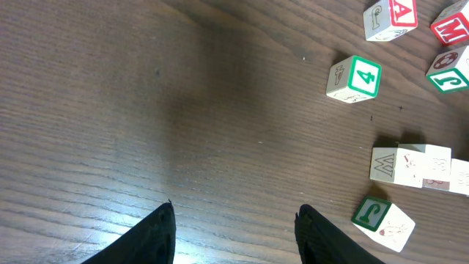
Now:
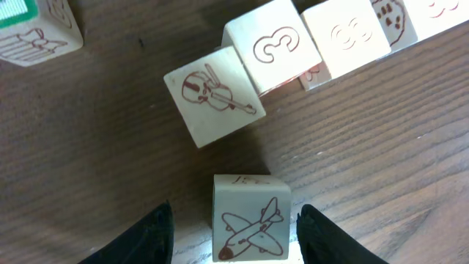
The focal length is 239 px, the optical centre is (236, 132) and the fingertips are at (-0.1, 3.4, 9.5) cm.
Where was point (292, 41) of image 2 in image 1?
[444, 166]
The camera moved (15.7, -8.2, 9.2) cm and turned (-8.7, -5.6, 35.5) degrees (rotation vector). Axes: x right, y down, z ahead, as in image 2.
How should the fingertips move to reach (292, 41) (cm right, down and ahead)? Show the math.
In image 1: (444, 166)
Lens distortion: small
Corrected for the turn = (444, 166) rotated by (8.7, 5.6, -35.5) degrees = (462, -18)
Shift in x = 462 - 292 = 170 px
Pixels from centre = 462 - 236 = 226 px
Depth = (focal length * move right - pixels from centre * move ahead) / shift = (239 * 15.7 - 226 * 9.2) / 170 = (3752.3 - 2079.2) / 170 = 1673.1 / 170 = 9.8 cm
Right of the camera = (x - centre x) * depth / focal length = (292 - 236) * 9.8 / 239 = 2.3 cm
Down from the camera = (y - centre y) * depth / focal length = (41 - 132) * 9.8 / 239 = -3.7 cm
From the fingertips = (right, down, depth) - fingertips = (2.3, -3.7, 9.8) - (-0.1, 3.4, 9.5) = (2.4, -7.1, 0.3) cm
Between the fingers? no
